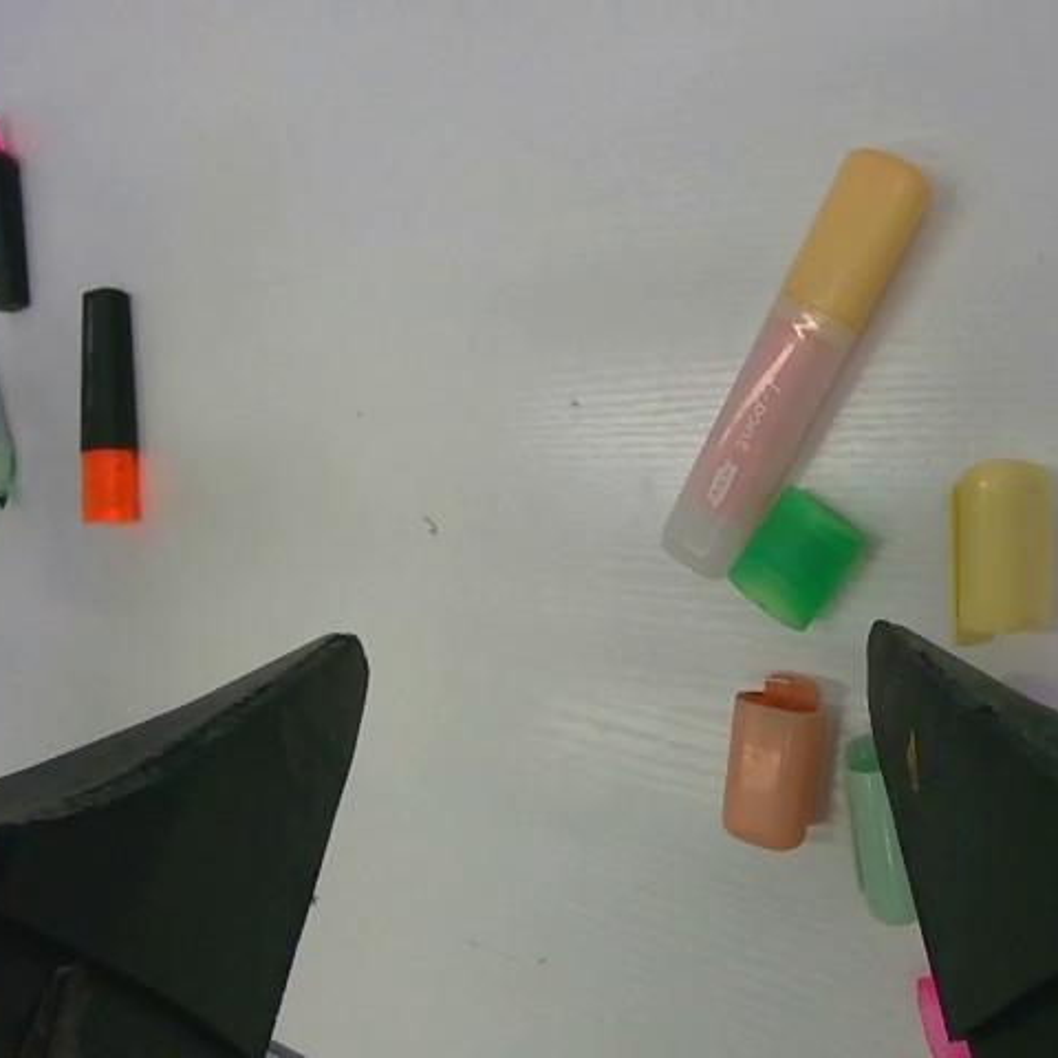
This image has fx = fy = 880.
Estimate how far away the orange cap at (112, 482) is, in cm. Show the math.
Actual span ~ 3.2 cm
Edges: (112, 450), (112, 523)
Apparent span = 523 - 450 = 73 px
Depth = focal length * actual span / apparent span = 880 * 3.2 / 73 = 38.6 cm
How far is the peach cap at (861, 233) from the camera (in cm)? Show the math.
Actual span ~ 4.0 cm
Edges: (821, 314), (899, 158)
Apparent span = sqrt((899 - 821)**2 + (314 - 158)**2) = 174 px
Depth = focal length * actual span / apparent span = 880 * 4.0 / 174 = 20.2 cm
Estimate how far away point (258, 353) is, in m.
0.348
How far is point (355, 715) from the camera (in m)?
0.145
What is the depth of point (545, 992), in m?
0.292
